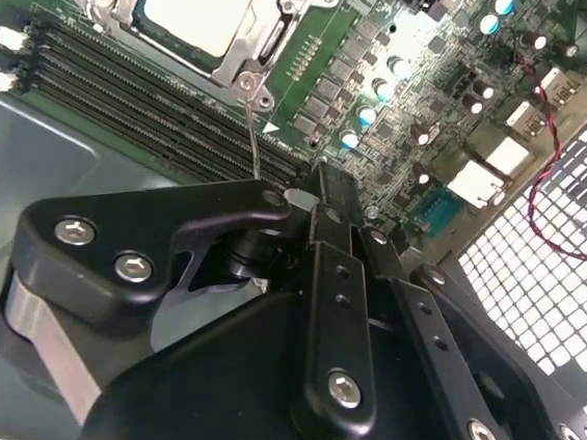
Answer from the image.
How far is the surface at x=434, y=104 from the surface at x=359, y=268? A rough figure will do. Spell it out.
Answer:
One hundred thirty-seven millimetres
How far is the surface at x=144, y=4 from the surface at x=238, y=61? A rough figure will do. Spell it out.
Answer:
Forty-six millimetres
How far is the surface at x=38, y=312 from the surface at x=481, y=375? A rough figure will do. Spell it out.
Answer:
Ninety-four millimetres
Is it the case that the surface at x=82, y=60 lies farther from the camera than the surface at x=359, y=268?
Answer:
Yes
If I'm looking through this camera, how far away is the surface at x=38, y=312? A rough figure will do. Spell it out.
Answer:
Seventy millimetres
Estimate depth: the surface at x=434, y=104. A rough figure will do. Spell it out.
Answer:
Two hundred two millimetres
